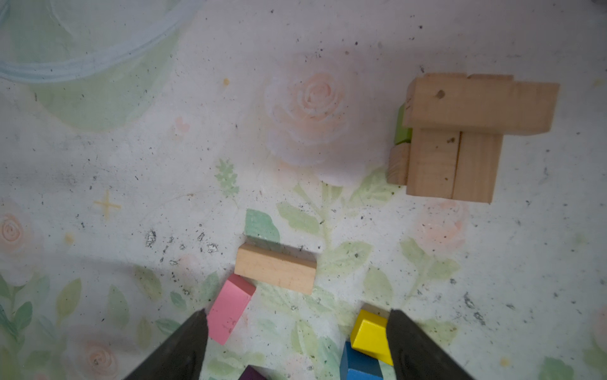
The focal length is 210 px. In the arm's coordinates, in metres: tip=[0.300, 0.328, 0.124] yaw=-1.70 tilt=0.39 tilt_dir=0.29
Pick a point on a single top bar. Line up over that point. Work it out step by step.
Single top bar: pixel (479, 105)
Spot straight below the gripper: (314, 243)
Gap right in the picture ~ 0.099 m
Gap up in the picture ~ 0.099 m
Picture right, in the arm's axes = (cos(yaw), sin(yaw)) = (cos(-1.70), sin(-1.70)) = (-0.129, -0.992)
Picture up, in the arm's axes = (-sin(yaw), cos(yaw)) = (0.992, -0.129)
Move = gap right * picture right + gap up * picture up = 0.099 * (-0.129, -0.992) + 0.099 * (0.992, -0.129) = (0.085, -0.111) m
New position = tip + move = (0.300, 0.328) + (0.085, -0.111) = (0.385, 0.217) m
Distance to move = sqrt(0.085**2 + (-0.111)**2) = 0.140 m
Lined up before moving (within 0.02 m)? 0.140 >= 0.02, so no
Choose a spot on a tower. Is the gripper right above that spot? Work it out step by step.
Tower: pixel (460, 157)
Spot straight below the gripper: (314, 243)
Gap right in the picture ~ 0.099 m
Gap up in the picture ~ 0.071 m
Picture right, in the arm's axes = (cos(yaw), sin(yaw)) = (cos(-1.70), sin(-1.70)) = (-0.129, -0.992)
Picture up, in the arm's axes = (-sin(yaw), cos(yaw)) = (0.992, -0.129)
Move = gap right * picture right + gap up * picture up = 0.099 * (-0.129, -0.992) + 0.071 * (0.992, -0.129) = (0.058, -0.107) m
New position = tip + move = (0.300, 0.328) + (0.058, -0.107) = (0.358, 0.221) m
Distance to move = sqrt(0.058**2 + (-0.107)**2) = 0.122 m
Lined up (within 0.02 m)? 0.122 >= 0.02, so no
